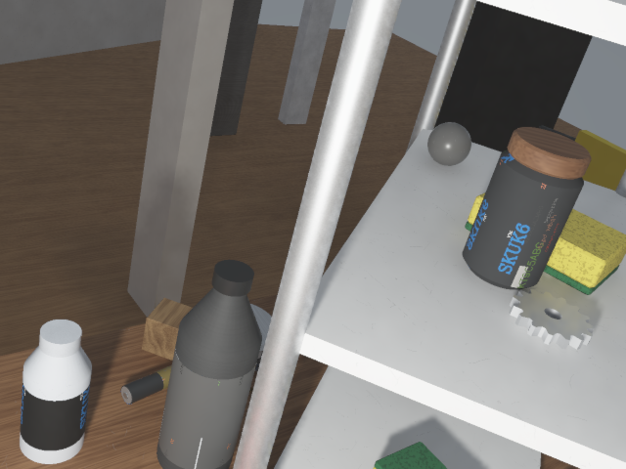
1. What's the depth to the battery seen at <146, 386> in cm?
Approx. 66 cm
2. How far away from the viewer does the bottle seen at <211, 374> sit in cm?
Approx. 54 cm
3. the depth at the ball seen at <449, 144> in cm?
Approx. 68 cm
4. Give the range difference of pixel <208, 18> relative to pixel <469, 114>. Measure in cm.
Approx. -54 cm
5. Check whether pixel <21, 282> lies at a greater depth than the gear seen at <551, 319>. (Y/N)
Y
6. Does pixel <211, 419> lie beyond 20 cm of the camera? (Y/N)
Y
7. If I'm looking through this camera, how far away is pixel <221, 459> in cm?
Approx. 59 cm
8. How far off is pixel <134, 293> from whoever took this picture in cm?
Approx. 222 cm
